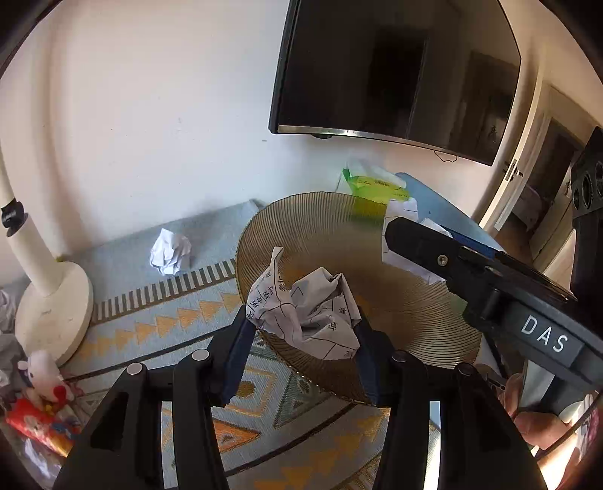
1. What distance separates the spot at (139, 183) from the camera? Roughly is fine.
236 mm
2. need distance the spot at (392, 397) to the spot at (382, 154)
Roughly is fine.
480 mm
3. How far off is the spot at (382, 154) from whoever took this picture? Roughly is fine.
443 mm
4. which one is more distant the spot at (428, 82) or the spot at (323, 177)
The spot at (323, 177)
5. camera to the spot at (270, 354) distance pls
Roughly is fine.
209 mm
6. Which has more distance from the camera: the spot at (392, 397) or the spot at (442, 98)?
The spot at (442, 98)
